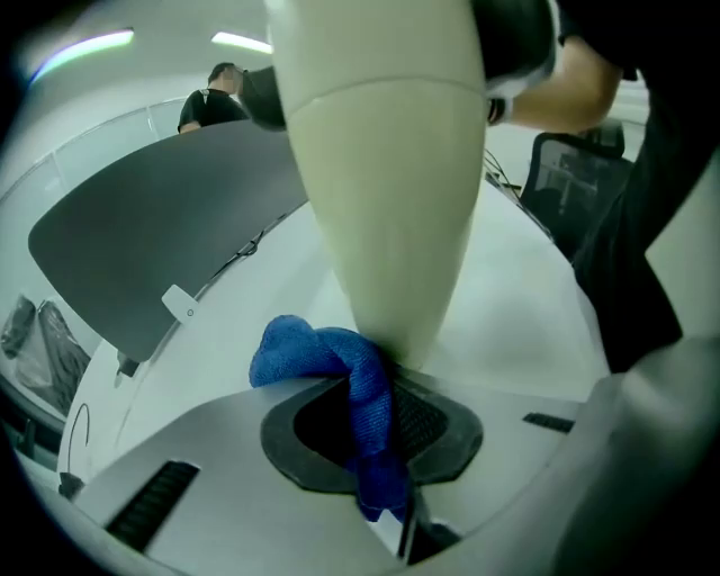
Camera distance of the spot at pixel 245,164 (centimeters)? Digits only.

27.1

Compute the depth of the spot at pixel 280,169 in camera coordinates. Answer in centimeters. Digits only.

36.5

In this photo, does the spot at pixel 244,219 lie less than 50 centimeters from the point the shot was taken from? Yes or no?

yes

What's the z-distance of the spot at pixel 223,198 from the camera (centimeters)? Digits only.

25.0

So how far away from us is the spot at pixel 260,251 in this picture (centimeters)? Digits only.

32.2

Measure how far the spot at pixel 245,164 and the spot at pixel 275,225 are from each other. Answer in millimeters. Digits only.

163

